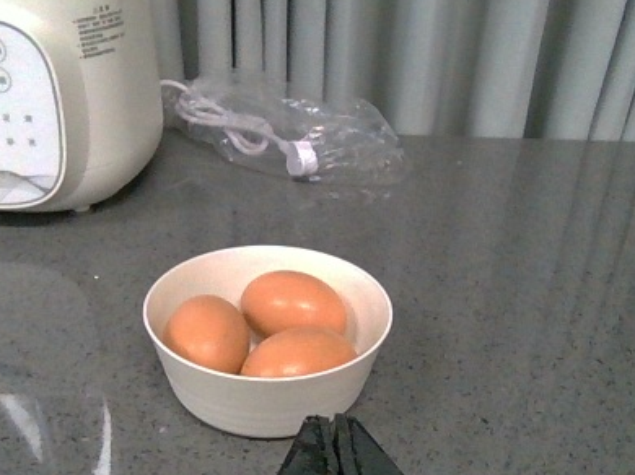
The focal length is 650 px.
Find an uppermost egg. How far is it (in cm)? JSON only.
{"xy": [280, 298], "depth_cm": 33.7}
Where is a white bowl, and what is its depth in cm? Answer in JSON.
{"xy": [254, 407], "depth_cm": 27.8}
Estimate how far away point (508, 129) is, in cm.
71.1
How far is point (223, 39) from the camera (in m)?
0.67
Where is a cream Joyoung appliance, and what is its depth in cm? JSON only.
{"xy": [2, 44], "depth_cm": 41.4}
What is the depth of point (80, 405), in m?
0.32
